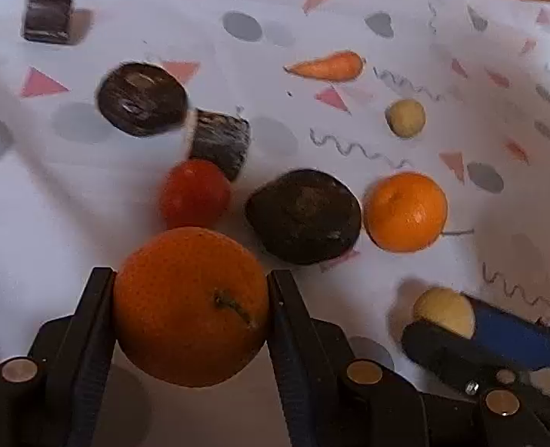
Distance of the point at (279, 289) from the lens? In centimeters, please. 11.3 cm.
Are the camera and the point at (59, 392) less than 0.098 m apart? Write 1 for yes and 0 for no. 1
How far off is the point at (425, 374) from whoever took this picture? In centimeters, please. 19.6 cm.
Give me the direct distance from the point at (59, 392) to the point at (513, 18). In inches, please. 26.3 in.
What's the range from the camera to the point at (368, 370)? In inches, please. 3.3 in.
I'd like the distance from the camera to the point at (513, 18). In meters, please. 0.544 m.
